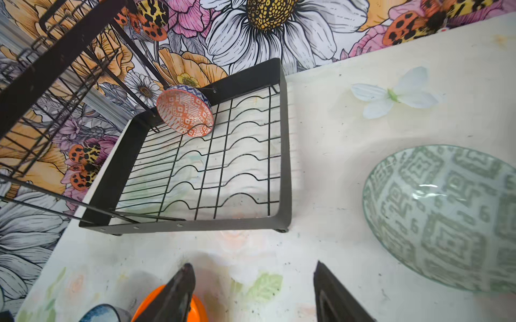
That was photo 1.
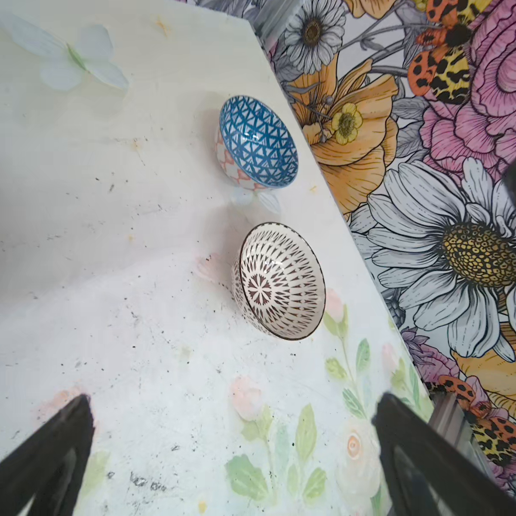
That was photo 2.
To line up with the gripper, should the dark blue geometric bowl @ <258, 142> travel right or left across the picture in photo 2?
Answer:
Left
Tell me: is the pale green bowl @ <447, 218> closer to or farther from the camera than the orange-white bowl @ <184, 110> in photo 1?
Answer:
Closer
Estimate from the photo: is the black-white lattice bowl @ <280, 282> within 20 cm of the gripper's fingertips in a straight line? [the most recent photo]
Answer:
No
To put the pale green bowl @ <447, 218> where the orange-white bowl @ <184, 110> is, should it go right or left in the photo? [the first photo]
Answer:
Left
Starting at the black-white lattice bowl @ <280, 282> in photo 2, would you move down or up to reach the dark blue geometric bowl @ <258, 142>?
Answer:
Up
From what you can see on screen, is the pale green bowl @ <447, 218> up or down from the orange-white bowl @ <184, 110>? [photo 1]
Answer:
Down
